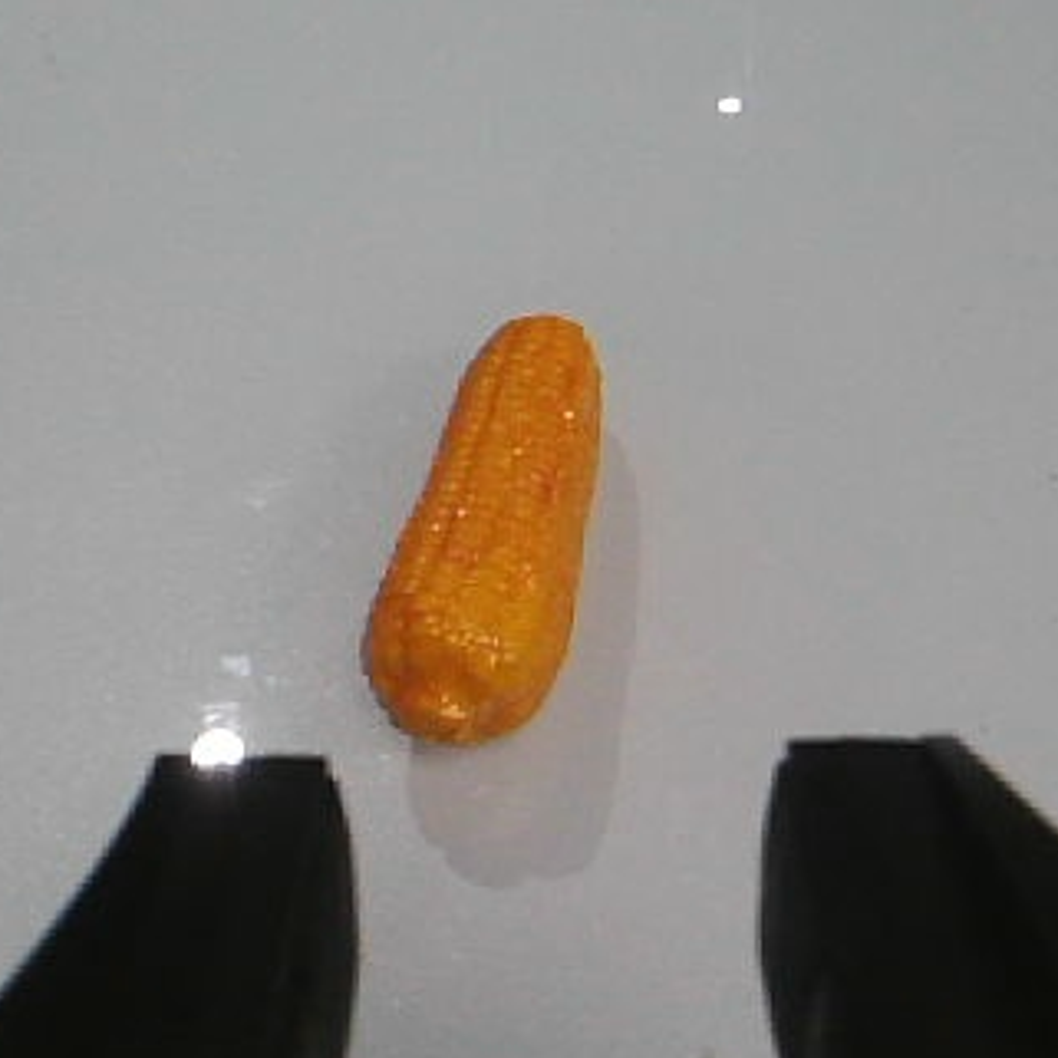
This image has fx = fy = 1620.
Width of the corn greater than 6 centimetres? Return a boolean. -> False
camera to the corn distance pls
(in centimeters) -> 37.1
